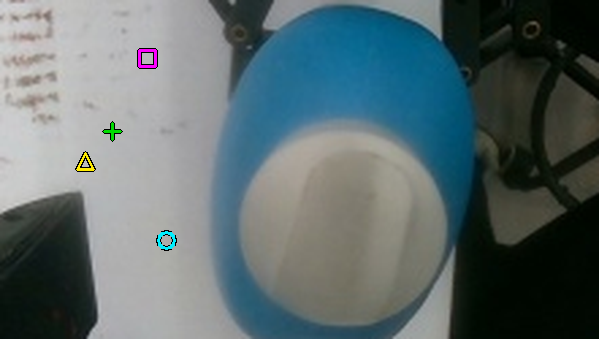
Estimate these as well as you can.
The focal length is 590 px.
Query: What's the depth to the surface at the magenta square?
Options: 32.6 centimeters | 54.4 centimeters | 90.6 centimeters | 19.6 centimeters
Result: 32.6 centimeters
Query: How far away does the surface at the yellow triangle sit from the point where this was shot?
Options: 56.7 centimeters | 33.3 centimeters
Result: 33.3 centimeters
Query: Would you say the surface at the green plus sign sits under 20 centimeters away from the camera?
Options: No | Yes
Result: No
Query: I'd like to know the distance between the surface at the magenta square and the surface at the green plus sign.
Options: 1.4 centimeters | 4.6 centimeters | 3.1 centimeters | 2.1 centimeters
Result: 4.6 centimeters
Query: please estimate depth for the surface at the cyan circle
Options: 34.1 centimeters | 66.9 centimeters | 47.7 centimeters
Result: 34.1 centimeters
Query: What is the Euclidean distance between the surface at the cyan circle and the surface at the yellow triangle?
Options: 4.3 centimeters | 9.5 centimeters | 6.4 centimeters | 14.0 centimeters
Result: 6.4 centimeters
